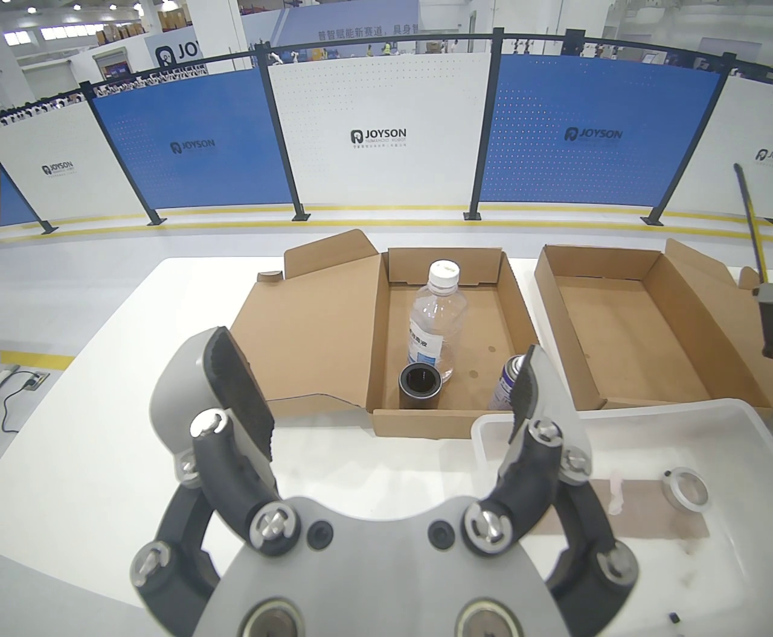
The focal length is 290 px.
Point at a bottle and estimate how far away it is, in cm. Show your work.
Location: (438, 310)
Opposite edges: (411, 314), (461, 325)
Size in pixels = √((461 − 411)² + (325 − 314)²) = 51 px
Actual size ≈ 5.8 cm
Depth = focal length × actual size / size in pixels = 290 × 5.8 / 51 = 33.0 cm
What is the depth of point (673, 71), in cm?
150.8
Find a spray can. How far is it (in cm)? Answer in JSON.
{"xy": [500, 401], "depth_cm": 34.1}
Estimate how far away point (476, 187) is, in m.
2.215
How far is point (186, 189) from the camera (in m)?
2.485
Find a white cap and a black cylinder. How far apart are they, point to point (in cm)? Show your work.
White cap: pixel (444, 272), depth ≈ 28.8 cm
Black cylinder: pixel (420, 383), depth ≈ 35.2 cm
Difference across the image ≈ 12.3 cm
Depth difference = 35.2 − 28.8 = 6.4 cm
Total distance = √(difference across the image² + depth difference²) = √(12.3² + 6.4²) = 13.9 cm
